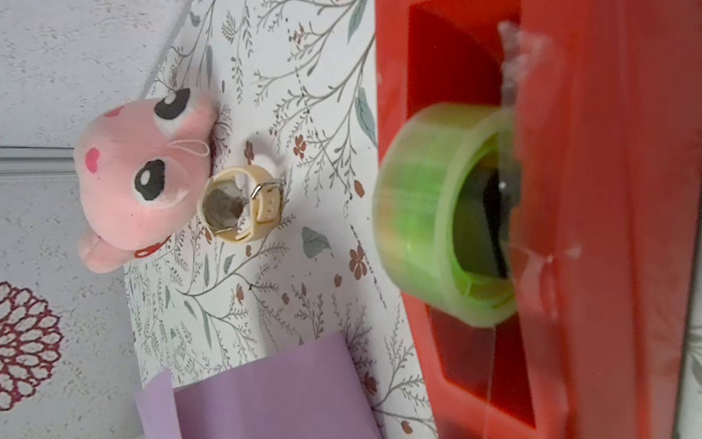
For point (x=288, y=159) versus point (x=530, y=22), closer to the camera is point (x=530, y=22).
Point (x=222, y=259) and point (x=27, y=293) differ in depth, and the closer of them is point (x=222, y=259).
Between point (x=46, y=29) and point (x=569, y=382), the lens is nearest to point (x=569, y=382).
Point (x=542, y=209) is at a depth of 0.075 m.
